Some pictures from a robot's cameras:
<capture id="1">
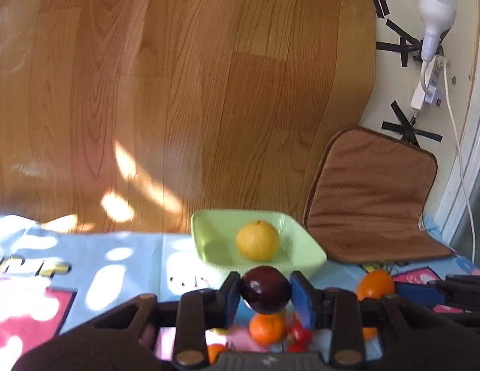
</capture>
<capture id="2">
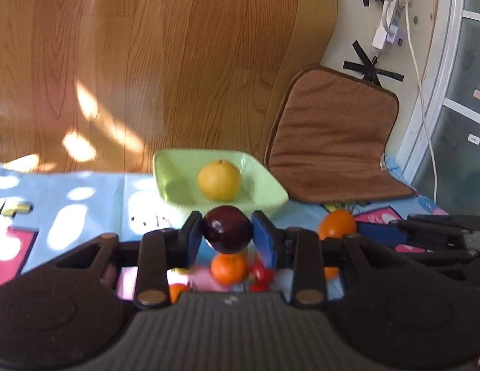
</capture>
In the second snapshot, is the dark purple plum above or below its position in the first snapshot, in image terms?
above
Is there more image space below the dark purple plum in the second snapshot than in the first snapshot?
yes
